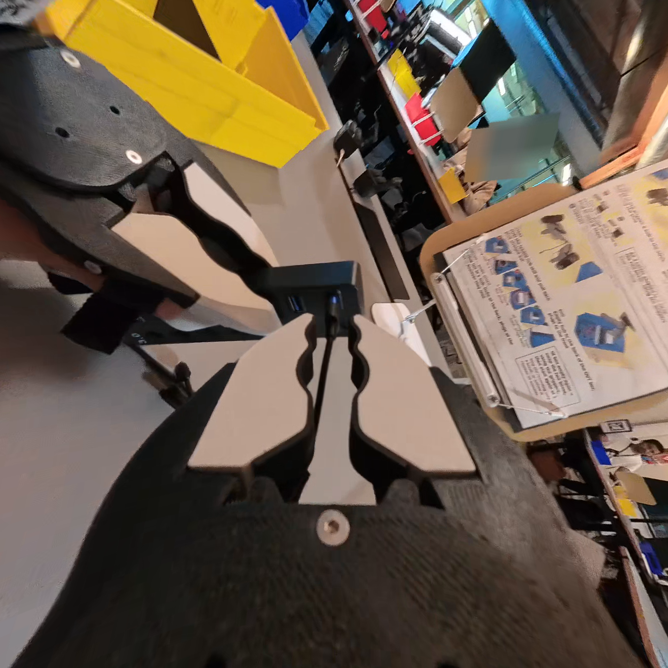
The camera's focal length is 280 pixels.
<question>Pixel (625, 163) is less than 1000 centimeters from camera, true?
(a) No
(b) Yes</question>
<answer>b</answer>
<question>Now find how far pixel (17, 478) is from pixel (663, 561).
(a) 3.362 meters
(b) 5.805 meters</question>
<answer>b</answer>
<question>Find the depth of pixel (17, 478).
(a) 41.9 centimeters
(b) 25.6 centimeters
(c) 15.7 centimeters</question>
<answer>c</answer>
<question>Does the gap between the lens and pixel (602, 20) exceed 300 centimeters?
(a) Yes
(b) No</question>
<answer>a</answer>
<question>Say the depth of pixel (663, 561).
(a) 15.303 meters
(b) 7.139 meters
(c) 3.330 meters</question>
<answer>c</answer>
